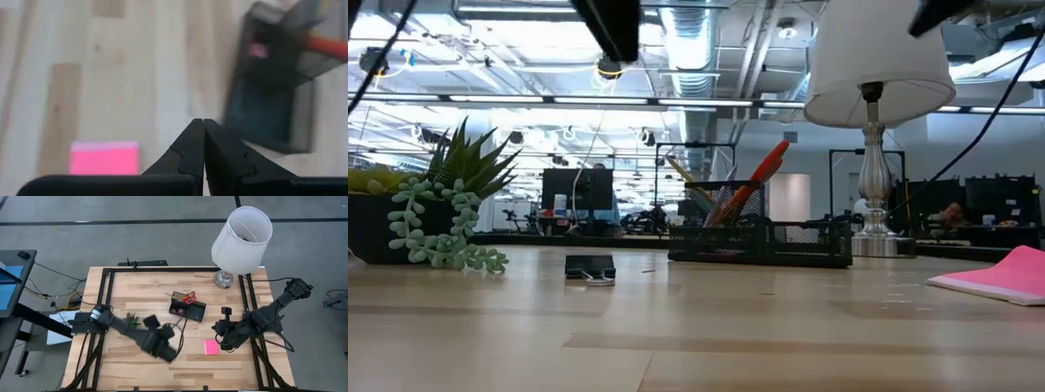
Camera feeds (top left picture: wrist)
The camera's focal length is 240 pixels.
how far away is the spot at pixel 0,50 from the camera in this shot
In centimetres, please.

29.7 cm.

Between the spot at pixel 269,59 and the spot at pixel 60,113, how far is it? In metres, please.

0.305 m.

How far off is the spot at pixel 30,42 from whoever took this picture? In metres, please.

0.308 m.

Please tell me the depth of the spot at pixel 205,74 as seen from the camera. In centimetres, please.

34.3 cm.

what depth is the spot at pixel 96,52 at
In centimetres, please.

32.0 cm.

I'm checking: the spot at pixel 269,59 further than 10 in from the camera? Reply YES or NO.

YES.

